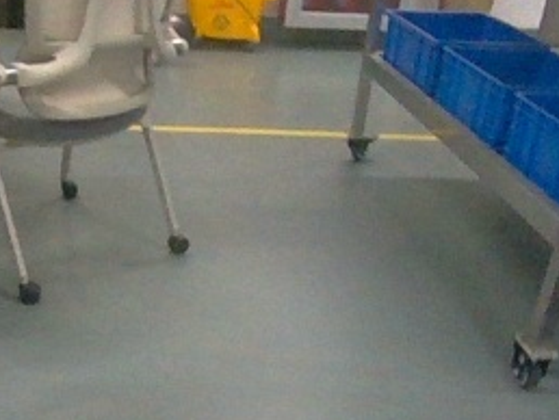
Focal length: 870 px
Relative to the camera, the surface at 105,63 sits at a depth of 2097mm.
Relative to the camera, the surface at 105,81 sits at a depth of 2140mm.
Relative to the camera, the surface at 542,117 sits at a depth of 2116mm.
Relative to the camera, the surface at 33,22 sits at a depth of 1928mm.
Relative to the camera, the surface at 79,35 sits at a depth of 1985mm.
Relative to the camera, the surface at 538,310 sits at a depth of 1995mm.
